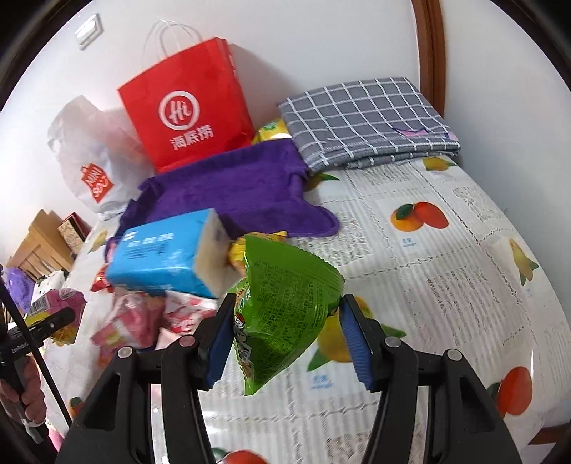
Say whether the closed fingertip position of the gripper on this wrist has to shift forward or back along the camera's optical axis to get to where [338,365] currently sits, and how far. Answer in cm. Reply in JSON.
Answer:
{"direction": "forward", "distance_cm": 2.8}

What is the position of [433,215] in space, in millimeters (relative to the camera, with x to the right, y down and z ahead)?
(186, -35, 240)

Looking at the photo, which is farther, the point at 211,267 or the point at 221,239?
the point at 221,239

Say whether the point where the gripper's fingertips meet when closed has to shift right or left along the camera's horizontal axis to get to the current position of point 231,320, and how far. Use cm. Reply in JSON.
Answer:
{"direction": "left", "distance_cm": 2.9}

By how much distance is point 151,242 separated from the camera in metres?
0.22

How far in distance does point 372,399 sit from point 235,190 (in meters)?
0.35

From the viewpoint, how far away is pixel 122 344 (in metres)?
0.15

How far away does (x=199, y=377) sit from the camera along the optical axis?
6.0 centimetres

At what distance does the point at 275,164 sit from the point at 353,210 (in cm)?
18.4

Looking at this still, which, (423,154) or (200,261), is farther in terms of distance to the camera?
(423,154)

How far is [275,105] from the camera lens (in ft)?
1.43

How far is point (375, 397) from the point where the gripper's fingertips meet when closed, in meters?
0.11

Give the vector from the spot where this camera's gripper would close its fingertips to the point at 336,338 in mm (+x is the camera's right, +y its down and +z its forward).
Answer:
(39, 46, 45)

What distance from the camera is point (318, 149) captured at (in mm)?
332

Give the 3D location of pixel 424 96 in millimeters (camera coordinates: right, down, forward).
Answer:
(356, -389, 407)

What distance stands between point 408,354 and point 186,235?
0.22m

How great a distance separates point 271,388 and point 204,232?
165 mm

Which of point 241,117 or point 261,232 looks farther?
point 241,117

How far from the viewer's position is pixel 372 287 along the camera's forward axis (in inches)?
7.83

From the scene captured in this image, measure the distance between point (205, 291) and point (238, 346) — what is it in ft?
0.44

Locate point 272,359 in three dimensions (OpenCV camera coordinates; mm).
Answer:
(-9, 56, 95)

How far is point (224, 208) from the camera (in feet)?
1.07

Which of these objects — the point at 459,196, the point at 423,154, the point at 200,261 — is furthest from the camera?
the point at 423,154

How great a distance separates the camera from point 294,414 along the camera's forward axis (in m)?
0.14

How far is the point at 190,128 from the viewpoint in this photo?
361mm

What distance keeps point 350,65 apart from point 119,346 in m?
0.64

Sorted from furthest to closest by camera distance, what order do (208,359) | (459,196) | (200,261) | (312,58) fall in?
(312,58)
(459,196)
(200,261)
(208,359)
